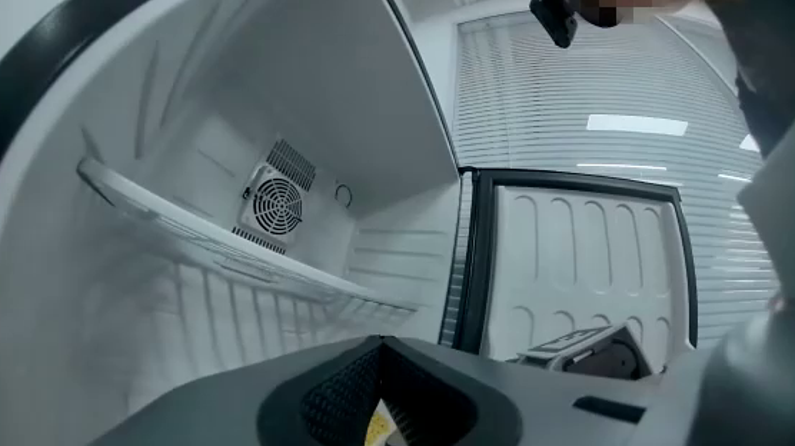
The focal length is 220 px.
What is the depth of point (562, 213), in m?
0.286
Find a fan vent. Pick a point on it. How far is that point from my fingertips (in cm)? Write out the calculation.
Where the fingertips would meet: at (393, 330), depth: about 11.0 cm
Fan vent: at (279, 202), depth: about 28.7 cm
Ahead = object depth - fingertip depth = 28.7 - 11.0 = 17.7 cm
Right of the fingertips: about -14.8 cm
Down from the fingertips: about -9.4 cm
Total distance = sqrt(ahead^2 + right^2 + down^2) = sqrt(17.7^2 + (-14.8)^2 + (-9.4)^2) = 24.9 cm
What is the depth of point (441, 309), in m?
0.302
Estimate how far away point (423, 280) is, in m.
0.332
